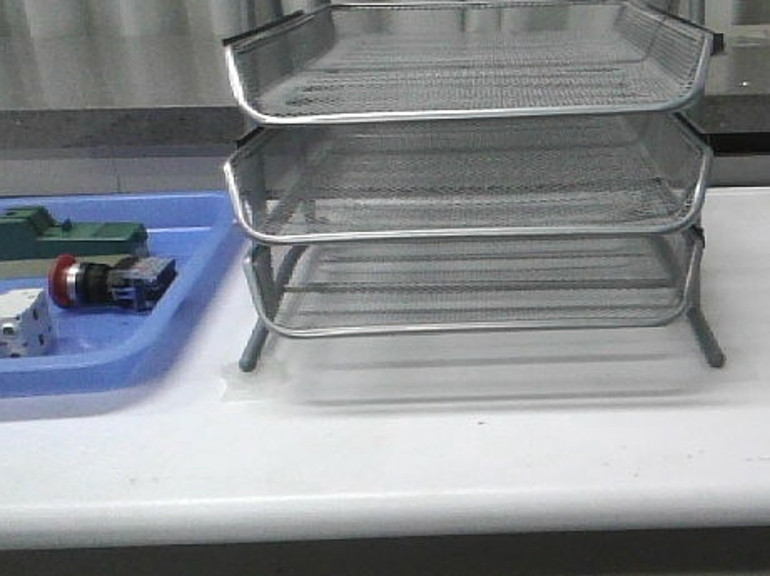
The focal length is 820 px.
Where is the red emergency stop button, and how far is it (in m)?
(129, 282), 0.571 m
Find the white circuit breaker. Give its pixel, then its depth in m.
(17, 324), 0.494 m
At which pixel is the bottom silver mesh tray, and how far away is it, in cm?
(284, 294), 48.9 cm
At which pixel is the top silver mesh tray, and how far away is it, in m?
(453, 42), 0.715 m
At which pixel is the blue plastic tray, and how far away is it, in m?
(97, 351), 0.537 m
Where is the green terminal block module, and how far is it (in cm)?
(24, 244), 62.5 cm
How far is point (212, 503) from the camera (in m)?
0.389
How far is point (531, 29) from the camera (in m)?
0.728
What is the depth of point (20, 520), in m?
0.385
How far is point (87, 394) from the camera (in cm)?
47.8
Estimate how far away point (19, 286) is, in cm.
63.5
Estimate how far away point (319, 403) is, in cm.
47.0
